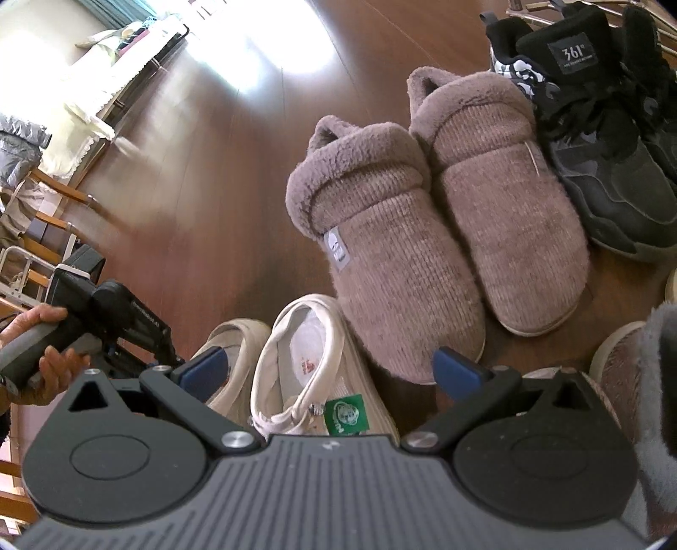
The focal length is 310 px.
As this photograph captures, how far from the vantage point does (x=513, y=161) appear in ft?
0.646

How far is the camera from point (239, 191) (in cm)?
49.8

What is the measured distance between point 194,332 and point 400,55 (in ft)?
1.871

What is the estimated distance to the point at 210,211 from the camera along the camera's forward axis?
0.521 metres

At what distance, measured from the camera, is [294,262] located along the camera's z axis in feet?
1.255

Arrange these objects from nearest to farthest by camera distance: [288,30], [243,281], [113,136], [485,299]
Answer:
[485,299], [243,281], [288,30], [113,136]

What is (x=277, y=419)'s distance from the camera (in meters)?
0.207

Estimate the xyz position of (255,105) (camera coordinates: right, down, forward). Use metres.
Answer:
(-0.167, -0.369, 0.612)

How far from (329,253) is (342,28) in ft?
2.204

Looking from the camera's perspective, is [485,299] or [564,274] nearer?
[564,274]

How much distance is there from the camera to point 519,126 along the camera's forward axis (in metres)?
0.196

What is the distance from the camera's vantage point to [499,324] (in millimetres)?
246

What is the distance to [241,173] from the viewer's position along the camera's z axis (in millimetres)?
518

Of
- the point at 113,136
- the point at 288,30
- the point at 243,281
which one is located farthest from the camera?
the point at 113,136

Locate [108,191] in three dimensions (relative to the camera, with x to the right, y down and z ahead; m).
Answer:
(-0.913, -0.339, 1.034)

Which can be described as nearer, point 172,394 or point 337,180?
point 172,394

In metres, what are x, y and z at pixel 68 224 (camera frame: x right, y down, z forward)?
(-1.481, -0.284, 1.317)

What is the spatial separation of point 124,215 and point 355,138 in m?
0.850

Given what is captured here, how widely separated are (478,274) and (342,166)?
132 millimetres

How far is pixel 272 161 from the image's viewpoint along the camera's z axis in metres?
0.487

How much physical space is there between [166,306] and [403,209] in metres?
0.437

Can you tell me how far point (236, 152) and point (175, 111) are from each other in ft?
2.194

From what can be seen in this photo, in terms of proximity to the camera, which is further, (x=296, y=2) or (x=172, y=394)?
(x=296, y=2)
